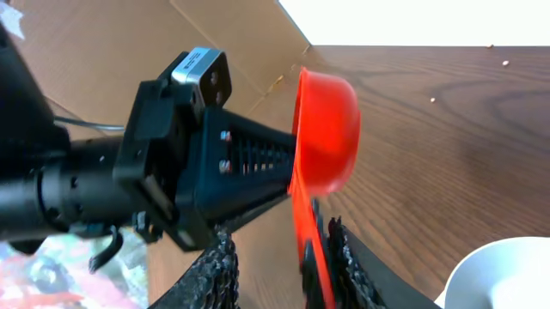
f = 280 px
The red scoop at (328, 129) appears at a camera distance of 121 mm.
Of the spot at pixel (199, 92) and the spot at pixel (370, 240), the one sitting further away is the spot at pixel (370, 240).
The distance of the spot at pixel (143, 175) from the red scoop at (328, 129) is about 80 mm.
